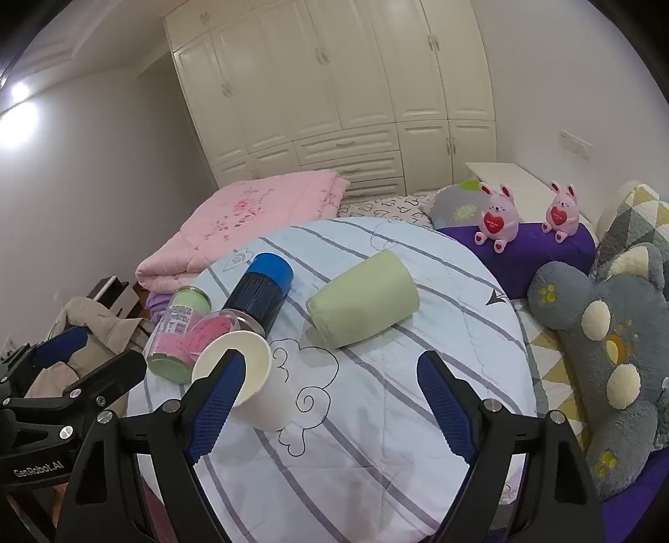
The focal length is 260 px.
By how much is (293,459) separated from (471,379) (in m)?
0.179

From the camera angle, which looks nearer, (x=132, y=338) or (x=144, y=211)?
(x=132, y=338)

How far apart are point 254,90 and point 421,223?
5.174ft

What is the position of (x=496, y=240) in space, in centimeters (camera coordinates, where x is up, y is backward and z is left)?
(11.2, -53.8, -41.2)

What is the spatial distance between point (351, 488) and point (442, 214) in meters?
1.158

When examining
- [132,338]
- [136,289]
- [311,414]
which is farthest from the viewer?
[136,289]

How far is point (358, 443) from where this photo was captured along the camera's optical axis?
0.190 m

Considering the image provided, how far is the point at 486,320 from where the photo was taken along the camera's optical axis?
9.84 inches

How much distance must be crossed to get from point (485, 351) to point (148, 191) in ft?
10.322

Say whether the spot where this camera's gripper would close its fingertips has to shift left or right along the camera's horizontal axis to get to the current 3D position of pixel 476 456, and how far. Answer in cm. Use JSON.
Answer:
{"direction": "right", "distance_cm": 4.1}

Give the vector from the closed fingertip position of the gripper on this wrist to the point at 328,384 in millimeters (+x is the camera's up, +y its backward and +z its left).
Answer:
(-62, -115, 3)

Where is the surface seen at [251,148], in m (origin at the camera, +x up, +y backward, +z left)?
(1.117, -1.814, 0.639)

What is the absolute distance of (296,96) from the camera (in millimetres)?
1500

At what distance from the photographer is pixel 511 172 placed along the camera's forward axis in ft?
3.757

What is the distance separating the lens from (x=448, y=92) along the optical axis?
129.6cm

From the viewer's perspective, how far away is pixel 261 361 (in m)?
0.187

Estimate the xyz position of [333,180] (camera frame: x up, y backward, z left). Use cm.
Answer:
(61.6, -141.7, -2.3)

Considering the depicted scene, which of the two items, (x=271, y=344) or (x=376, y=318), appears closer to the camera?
(x=376, y=318)

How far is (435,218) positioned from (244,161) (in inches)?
63.10

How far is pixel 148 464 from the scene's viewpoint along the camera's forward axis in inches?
7.44

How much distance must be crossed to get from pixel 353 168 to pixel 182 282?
57.74 inches

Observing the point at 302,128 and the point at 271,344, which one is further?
the point at 302,128

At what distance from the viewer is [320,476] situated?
173 millimetres

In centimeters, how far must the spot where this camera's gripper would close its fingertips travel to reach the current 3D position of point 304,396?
13.6

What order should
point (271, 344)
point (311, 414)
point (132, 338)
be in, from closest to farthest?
point (311, 414)
point (271, 344)
point (132, 338)

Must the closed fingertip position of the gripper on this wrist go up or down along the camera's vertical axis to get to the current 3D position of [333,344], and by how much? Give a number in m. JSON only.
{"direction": "down", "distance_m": 0.022}

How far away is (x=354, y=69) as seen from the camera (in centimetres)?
131.2
